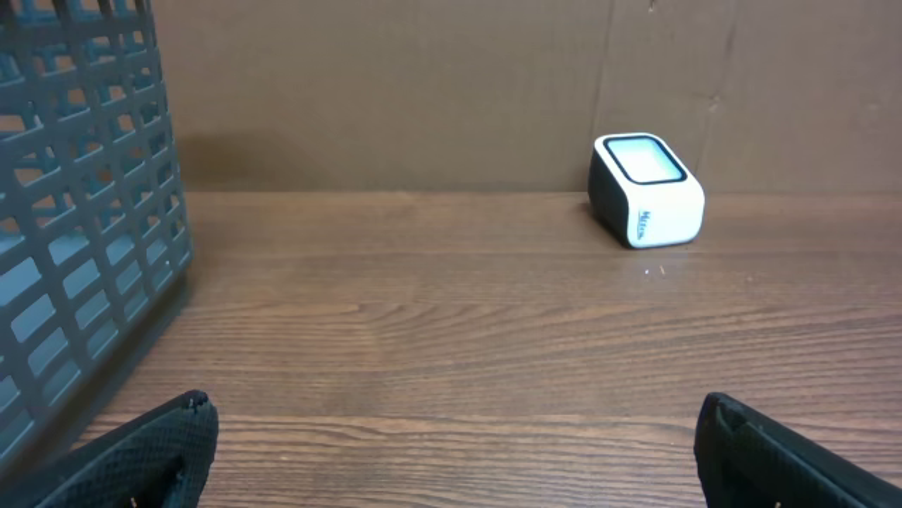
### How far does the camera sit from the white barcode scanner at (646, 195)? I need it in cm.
Looks like 45.9 centimetres.

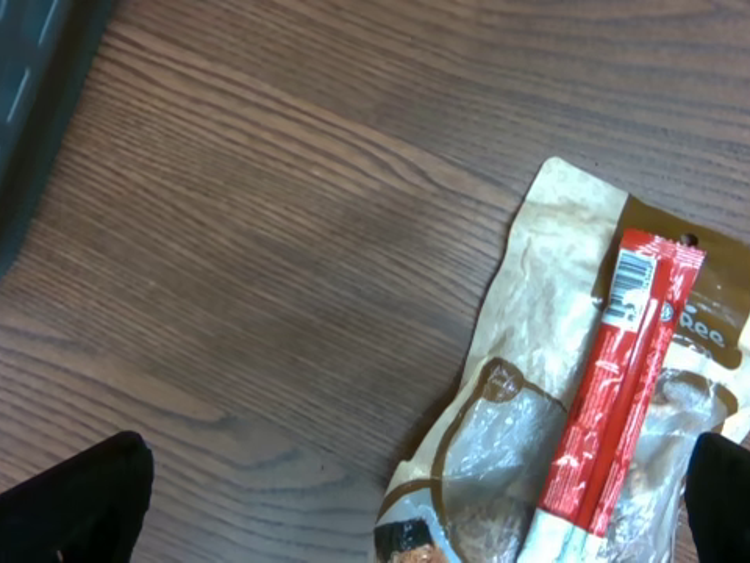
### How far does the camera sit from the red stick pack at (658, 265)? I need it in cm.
Looks like 21.4 centimetres.

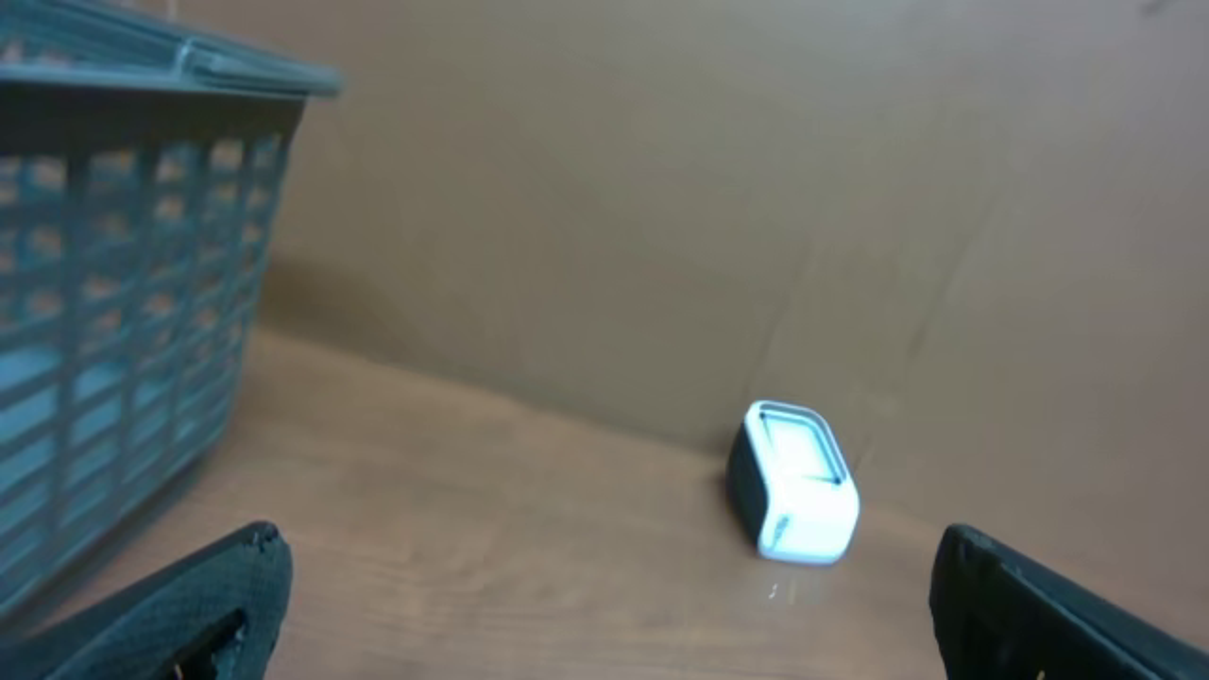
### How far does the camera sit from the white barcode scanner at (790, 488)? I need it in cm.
Looks like 51.6 centimetres.

